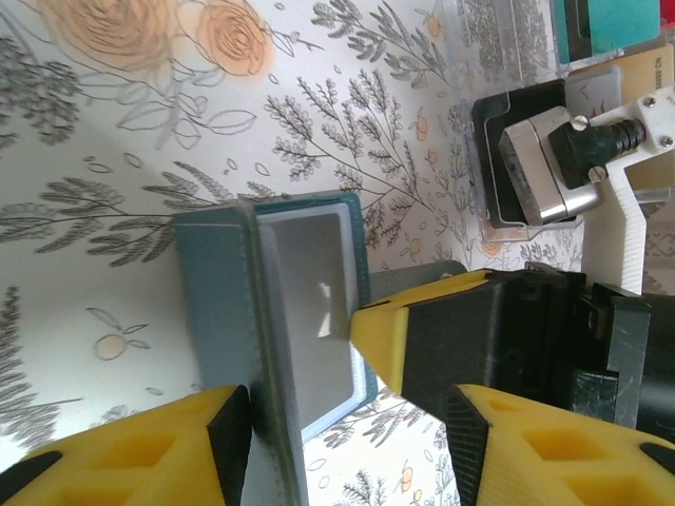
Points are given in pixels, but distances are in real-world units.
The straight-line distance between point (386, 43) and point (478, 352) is 15.9 cm.
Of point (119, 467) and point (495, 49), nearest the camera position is point (119, 467).
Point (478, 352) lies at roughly 14.8 cm from the camera.
